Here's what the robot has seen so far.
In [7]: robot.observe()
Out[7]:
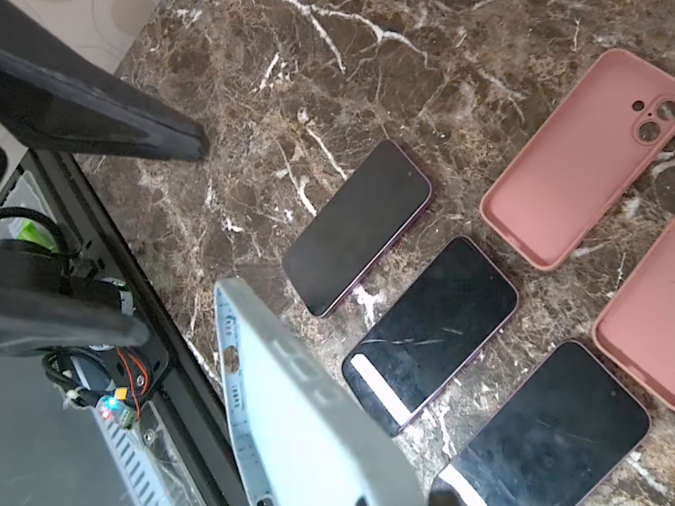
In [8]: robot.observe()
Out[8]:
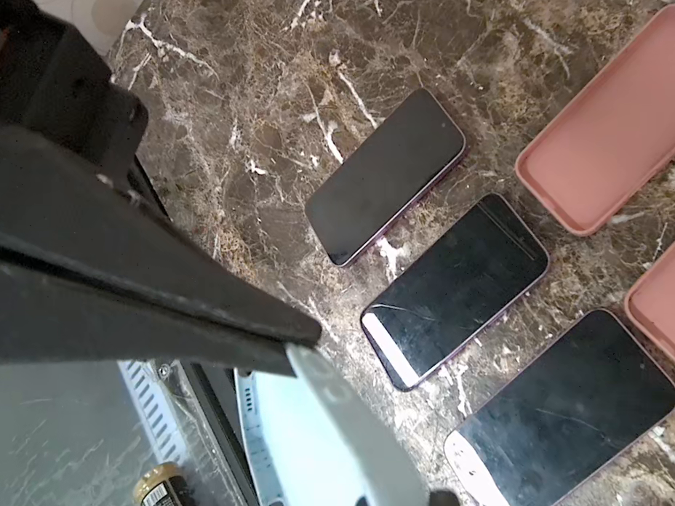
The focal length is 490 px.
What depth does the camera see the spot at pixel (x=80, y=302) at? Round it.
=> Approx. 4 inches
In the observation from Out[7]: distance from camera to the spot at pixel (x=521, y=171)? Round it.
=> Approx. 14 inches
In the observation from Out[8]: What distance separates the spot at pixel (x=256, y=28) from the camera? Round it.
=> Approx. 20 inches
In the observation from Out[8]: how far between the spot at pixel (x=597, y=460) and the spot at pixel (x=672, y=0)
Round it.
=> Approx. 11 inches
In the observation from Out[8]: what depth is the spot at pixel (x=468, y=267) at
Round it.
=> Approx. 14 inches
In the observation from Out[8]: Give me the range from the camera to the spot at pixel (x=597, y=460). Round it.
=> Approx. 11 inches
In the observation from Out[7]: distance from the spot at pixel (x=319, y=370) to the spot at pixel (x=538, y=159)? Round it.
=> Approx. 11 inches
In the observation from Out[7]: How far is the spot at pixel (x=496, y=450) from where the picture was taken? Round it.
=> Approx. 13 inches
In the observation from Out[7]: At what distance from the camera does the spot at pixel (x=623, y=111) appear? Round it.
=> Approx. 12 inches
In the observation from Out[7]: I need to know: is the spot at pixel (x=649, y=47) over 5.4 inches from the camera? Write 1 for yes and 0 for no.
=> 1
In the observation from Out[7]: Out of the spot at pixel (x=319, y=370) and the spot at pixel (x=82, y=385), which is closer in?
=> The spot at pixel (x=319, y=370)
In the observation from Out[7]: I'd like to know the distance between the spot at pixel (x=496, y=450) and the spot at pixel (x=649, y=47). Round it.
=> Approx. 11 inches
